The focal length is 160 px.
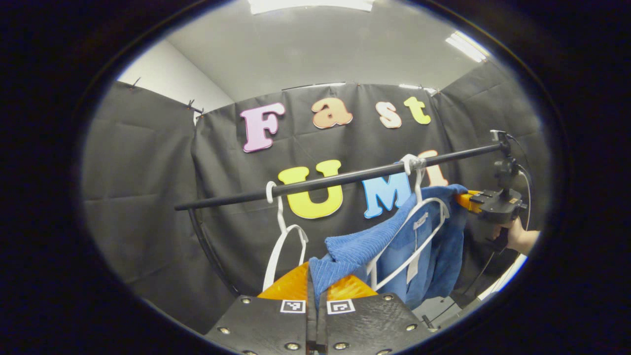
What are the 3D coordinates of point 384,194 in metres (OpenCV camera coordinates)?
(0.433, 0.100, 0.905)

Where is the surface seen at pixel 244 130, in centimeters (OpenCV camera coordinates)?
(-45.5, -36.5, 89.8)

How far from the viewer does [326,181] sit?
10.12 inches

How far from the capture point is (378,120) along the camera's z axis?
974 mm

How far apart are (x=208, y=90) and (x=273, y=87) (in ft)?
3.863

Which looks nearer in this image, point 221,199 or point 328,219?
point 221,199

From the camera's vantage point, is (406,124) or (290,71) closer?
(406,124)

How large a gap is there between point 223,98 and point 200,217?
7.622ft

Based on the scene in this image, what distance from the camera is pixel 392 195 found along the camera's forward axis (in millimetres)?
905

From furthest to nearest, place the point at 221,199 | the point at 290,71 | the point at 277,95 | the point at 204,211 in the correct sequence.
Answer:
1. the point at 290,71
2. the point at 277,95
3. the point at 204,211
4. the point at 221,199

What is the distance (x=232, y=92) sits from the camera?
216.4 centimetres

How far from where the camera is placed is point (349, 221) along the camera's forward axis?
2.820 feet

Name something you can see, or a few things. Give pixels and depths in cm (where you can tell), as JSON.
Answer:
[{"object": "white hanger", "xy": [419, 217]}, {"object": "black rail", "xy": [345, 178], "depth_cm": 25.5}, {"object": "blue sweater", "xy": [395, 241]}]

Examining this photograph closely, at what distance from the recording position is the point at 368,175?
0.253m

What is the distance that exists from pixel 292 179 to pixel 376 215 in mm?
555

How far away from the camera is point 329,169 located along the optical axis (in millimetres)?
900

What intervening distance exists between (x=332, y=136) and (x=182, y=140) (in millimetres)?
1045

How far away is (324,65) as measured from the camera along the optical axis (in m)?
1.887
